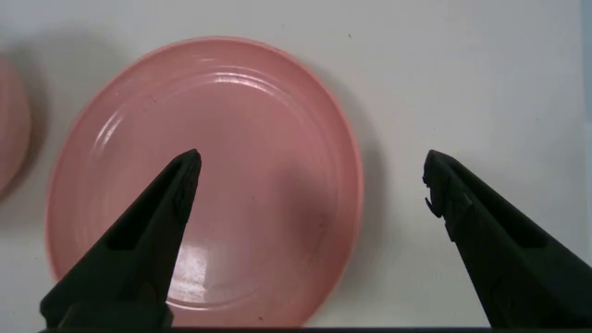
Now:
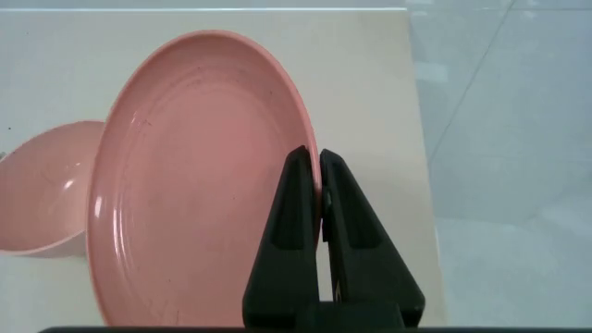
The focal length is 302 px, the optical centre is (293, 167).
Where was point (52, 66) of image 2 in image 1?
out of view
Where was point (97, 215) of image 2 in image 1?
moved
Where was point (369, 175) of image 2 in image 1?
[440, 80]
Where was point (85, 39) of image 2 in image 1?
out of view
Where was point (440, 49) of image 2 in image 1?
out of view
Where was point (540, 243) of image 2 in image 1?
out of view
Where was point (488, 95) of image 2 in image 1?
out of view
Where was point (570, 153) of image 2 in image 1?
out of view
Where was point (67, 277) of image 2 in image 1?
out of view
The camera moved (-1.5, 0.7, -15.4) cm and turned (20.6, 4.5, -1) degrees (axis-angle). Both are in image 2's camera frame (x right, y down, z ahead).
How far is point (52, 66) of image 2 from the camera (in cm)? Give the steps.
In image 1: out of view, so can't triangulate
Depth by eye ≈ 52.9 cm
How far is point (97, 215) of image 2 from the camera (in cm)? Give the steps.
In image 1: it moved, so can't triangulate
Depth by eye ≈ 18.2 cm
